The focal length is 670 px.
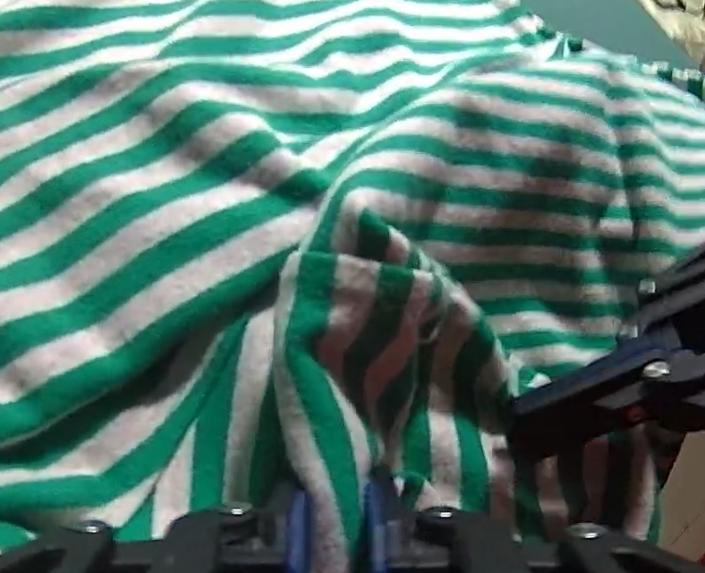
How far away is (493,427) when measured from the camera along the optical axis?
180 millimetres

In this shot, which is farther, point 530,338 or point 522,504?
point 530,338

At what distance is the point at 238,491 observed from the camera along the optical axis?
6.00 inches

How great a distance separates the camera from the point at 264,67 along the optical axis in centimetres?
23.1

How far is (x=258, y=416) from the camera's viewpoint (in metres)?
0.155

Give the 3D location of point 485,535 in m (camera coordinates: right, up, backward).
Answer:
(0.020, -0.037, -0.095)

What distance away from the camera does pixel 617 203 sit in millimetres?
223

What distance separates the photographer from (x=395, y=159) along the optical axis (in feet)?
0.613

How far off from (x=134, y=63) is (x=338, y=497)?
15.6 centimetres

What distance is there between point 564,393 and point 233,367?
8.6cm

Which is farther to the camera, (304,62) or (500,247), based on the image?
(304,62)

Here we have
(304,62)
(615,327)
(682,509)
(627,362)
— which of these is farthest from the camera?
(682,509)

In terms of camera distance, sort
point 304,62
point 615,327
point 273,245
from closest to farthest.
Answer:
point 273,245, point 615,327, point 304,62

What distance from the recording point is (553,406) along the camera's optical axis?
16.7cm

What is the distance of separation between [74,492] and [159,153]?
102mm

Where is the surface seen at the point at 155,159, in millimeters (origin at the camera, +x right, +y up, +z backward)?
(-59, 38, -193)

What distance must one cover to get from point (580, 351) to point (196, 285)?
0.406 ft

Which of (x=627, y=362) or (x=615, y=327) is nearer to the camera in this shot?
(x=627, y=362)

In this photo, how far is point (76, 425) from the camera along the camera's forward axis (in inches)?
6.29

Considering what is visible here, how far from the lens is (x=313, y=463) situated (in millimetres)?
133

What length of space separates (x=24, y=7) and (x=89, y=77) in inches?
2.14

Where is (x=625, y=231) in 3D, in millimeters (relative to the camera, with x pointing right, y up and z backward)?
(96, 20, -221)

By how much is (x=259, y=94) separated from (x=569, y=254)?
4.68 inches
